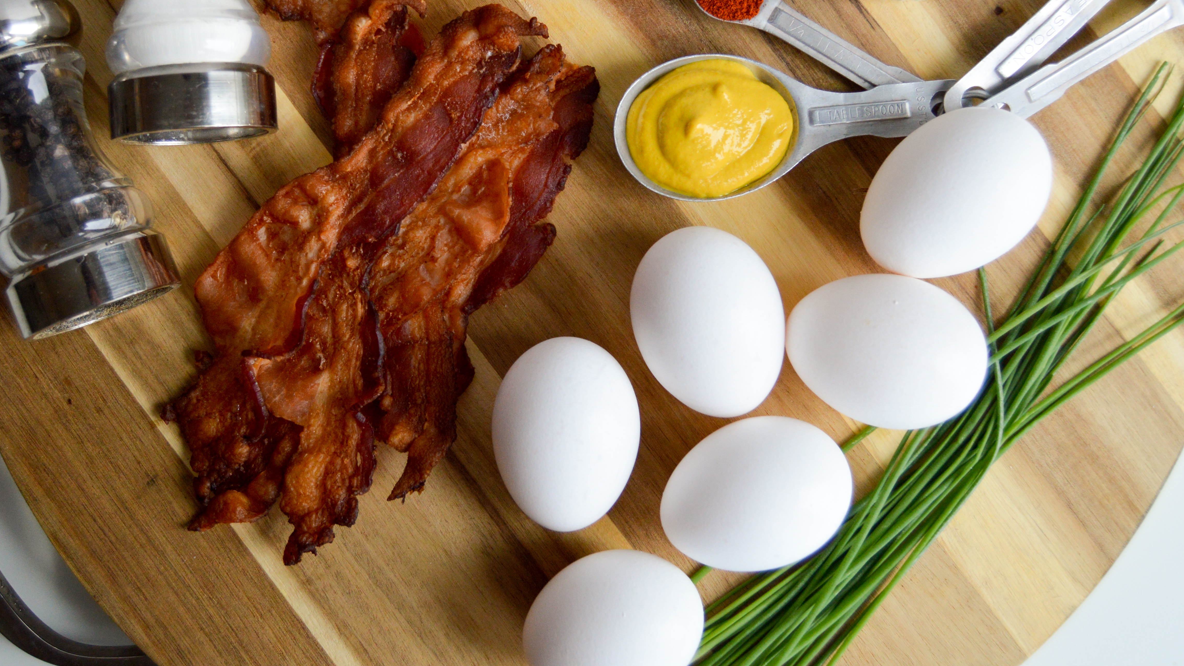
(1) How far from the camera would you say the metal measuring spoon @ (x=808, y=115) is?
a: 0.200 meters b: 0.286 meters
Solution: b
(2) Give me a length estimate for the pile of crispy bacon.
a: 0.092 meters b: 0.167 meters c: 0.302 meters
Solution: b
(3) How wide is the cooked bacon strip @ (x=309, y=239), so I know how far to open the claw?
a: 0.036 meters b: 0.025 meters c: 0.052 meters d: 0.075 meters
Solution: a
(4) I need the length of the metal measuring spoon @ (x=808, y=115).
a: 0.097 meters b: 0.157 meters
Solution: a
